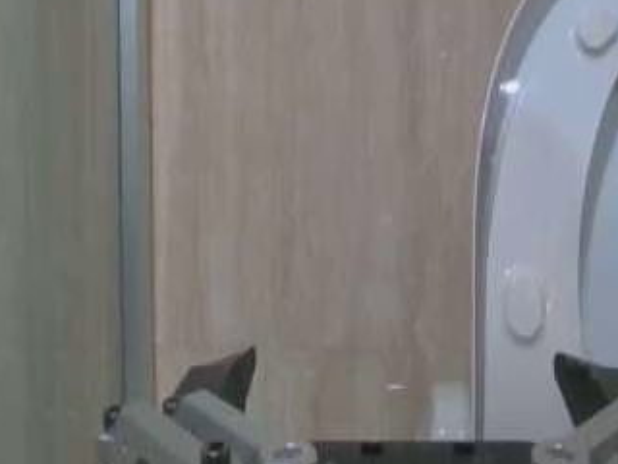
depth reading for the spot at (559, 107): 55.7 cm
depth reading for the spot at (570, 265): 52.4 cm
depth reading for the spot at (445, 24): 83.7 cm
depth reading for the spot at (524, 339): 51.8 cm
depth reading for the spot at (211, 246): 88.5 cm
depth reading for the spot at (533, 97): 56.5 cm
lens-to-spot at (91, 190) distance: 79.9 cm
